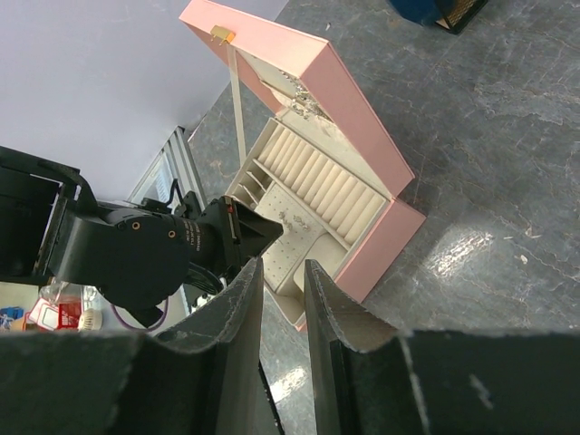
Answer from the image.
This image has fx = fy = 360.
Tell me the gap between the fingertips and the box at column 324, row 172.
About 277 millimeters from the box at column 324, row 172.

